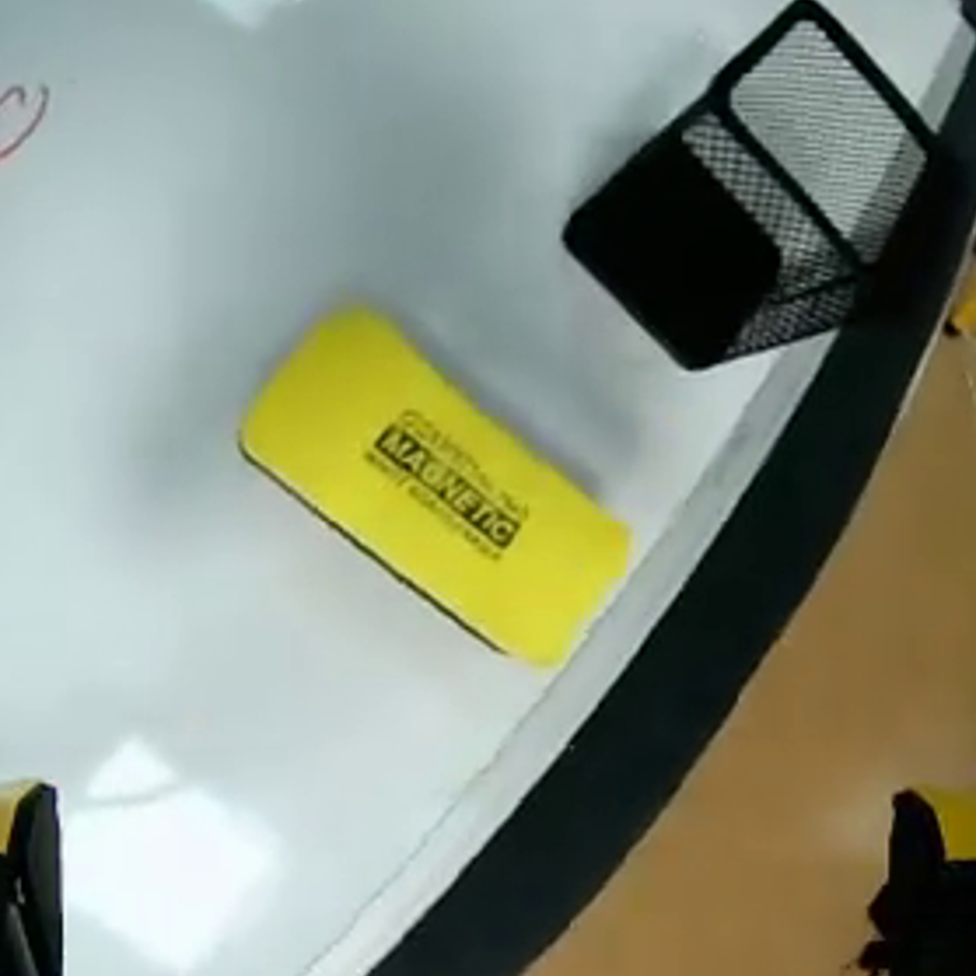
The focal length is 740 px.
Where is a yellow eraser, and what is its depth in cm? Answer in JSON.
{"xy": [362, 428], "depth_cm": 19.2}
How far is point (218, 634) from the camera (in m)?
0.20
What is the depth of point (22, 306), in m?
0.19
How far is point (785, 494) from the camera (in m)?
0.27
